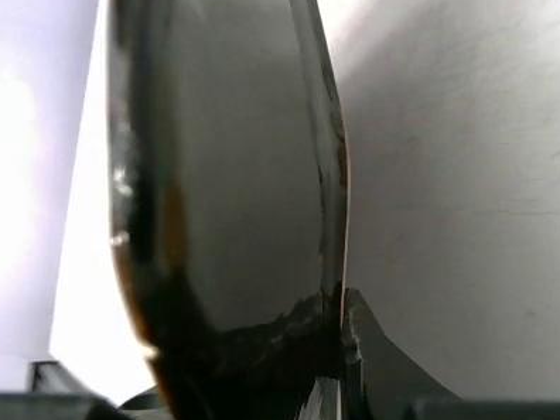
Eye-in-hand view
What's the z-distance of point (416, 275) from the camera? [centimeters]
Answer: 20.7 cm
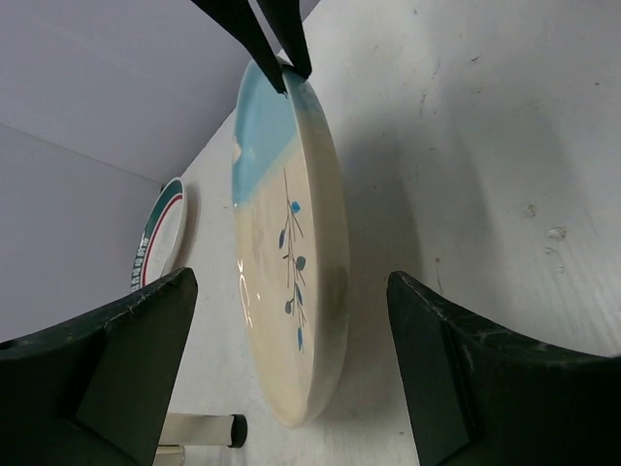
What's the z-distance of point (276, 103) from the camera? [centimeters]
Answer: 22.2 cm
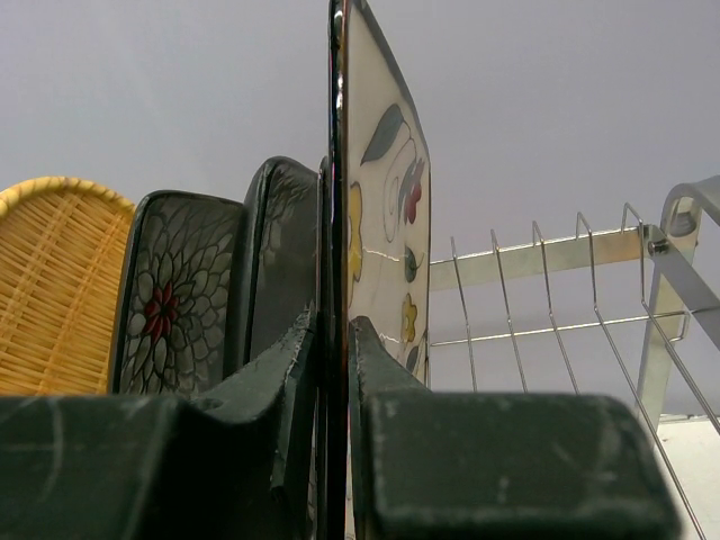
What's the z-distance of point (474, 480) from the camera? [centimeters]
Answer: 3.0 cm
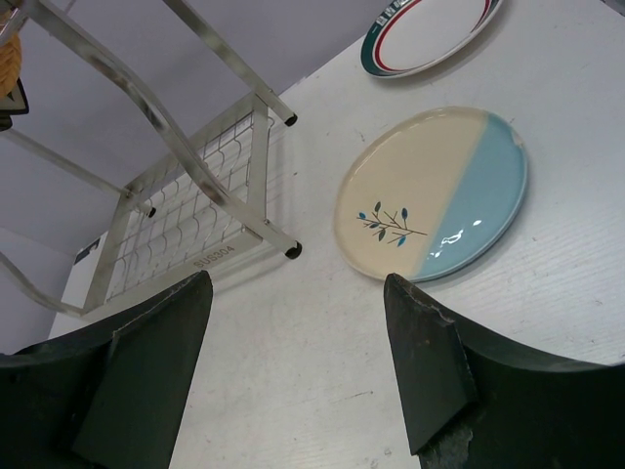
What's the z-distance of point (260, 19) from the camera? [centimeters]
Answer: 61.0 cm
